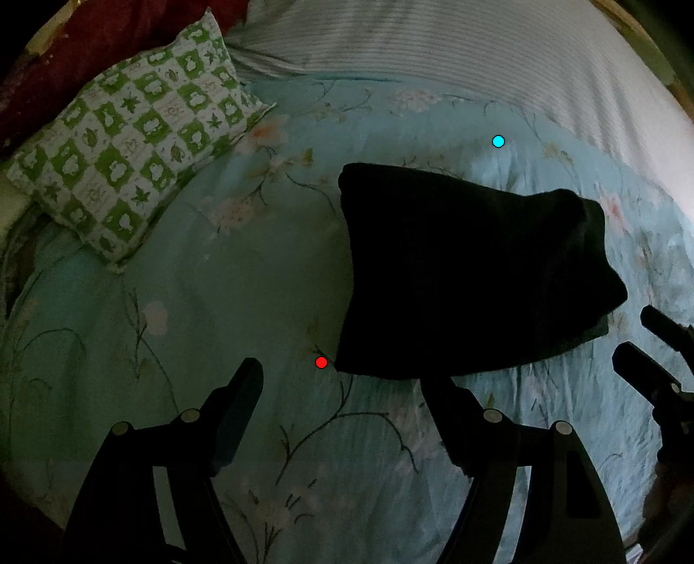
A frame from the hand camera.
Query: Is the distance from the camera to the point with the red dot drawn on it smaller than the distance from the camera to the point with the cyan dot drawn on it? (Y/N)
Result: Y.
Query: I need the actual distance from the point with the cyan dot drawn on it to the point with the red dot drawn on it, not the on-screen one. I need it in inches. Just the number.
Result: 15.2
